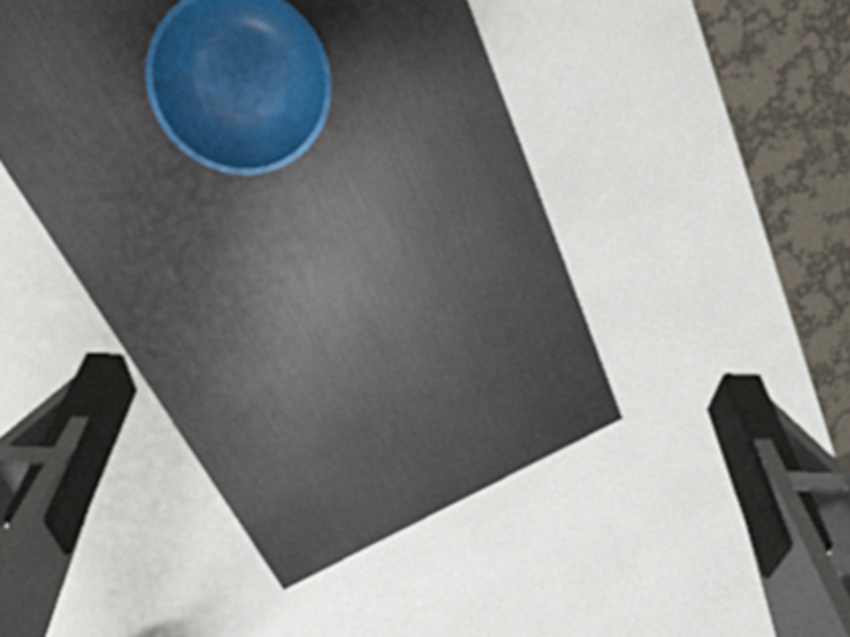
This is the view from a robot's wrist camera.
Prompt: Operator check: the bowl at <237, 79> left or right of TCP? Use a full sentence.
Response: In the photo, the bowl is found to the left of the gripper.

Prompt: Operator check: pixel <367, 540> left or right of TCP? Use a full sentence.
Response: In the photo, pixel <367, 540> is found to the left of the gripper.

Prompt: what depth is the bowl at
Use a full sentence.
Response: The z-distance from the camera to the bowl is 37.7 cm.

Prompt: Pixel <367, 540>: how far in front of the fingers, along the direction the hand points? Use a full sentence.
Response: Measured along the approach axis, the fingertips are short of pixel <367, 540> by 17.7 cm.

